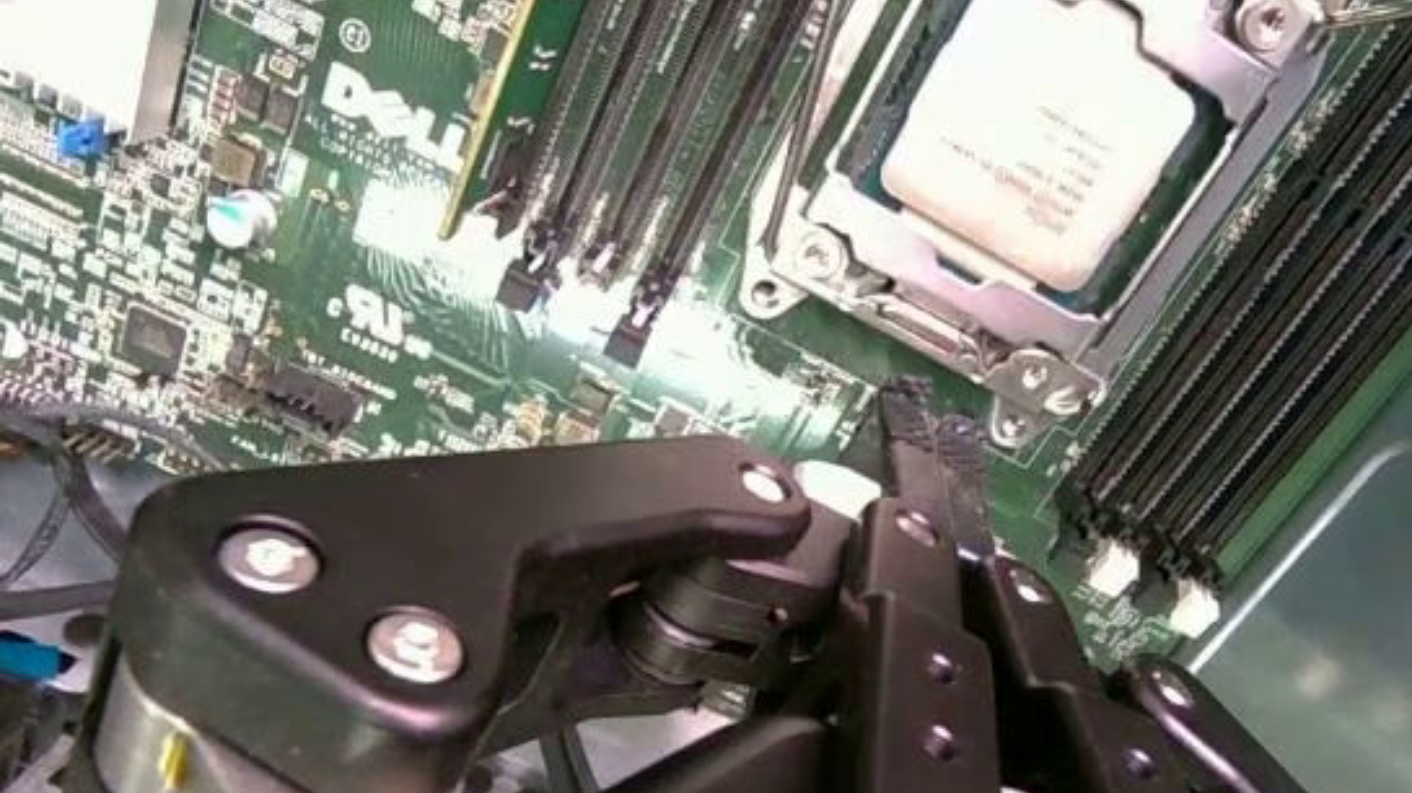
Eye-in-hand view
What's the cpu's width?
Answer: Approximately 1.7in.
